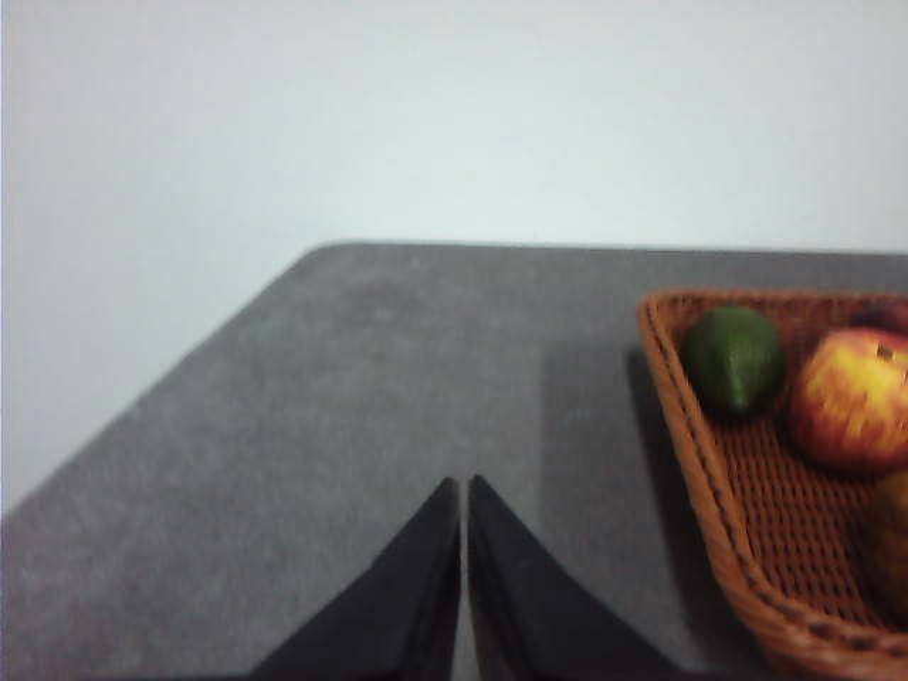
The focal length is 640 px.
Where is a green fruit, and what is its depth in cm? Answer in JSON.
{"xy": [734, 359], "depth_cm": 36.7}
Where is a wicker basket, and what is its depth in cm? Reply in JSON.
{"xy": [739, 525], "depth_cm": 23.4}
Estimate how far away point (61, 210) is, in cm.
75.1
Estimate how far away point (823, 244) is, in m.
0.704
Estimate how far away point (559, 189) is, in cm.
69.9
